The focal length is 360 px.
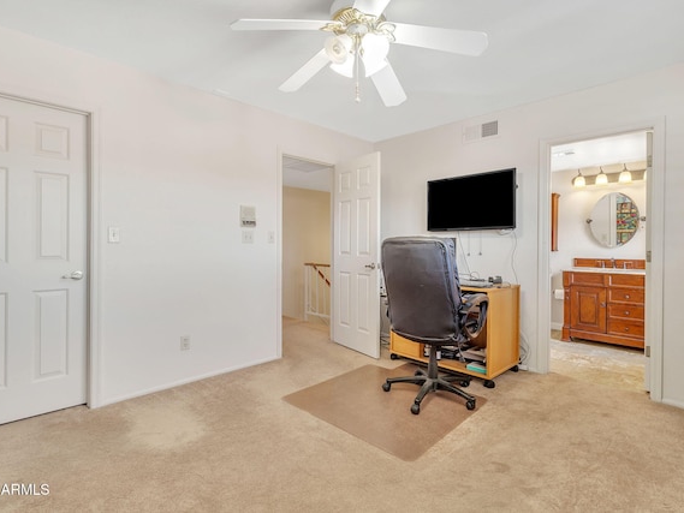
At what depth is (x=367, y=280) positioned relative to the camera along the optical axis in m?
3.66

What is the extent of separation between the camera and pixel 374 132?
4.08 metres

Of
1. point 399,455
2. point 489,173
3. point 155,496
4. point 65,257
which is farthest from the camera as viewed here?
point 489,173

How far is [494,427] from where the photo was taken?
7.12 ft

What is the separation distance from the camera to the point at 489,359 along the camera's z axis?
2.84 metres

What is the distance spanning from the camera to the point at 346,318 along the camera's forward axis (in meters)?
3.90

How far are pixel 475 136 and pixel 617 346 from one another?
9.50 feet

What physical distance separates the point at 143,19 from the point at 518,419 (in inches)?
128

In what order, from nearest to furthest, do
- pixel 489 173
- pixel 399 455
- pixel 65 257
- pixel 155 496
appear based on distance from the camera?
pixel 155 496 → pixel 399 455 → pixel 65 257 → pixel 489 173

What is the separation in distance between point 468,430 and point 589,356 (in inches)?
92.7

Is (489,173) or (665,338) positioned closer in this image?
(665,338)

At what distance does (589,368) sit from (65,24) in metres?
4.66

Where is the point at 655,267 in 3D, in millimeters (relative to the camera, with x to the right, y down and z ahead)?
(2250, 77, 2563)

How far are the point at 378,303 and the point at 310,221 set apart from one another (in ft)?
12.4

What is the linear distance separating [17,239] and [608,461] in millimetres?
3552

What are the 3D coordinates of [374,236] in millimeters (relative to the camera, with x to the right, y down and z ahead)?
(321, -202, 3556)

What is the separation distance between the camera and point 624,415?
232 cm

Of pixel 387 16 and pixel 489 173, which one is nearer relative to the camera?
pixel 387 16

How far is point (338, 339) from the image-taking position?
4.02 meters

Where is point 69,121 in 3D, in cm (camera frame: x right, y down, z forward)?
(-180, -89, 242)

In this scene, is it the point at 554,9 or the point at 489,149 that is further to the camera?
the point at 489,149

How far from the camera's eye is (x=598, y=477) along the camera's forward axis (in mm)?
1686

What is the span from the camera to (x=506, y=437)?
6.69 feet
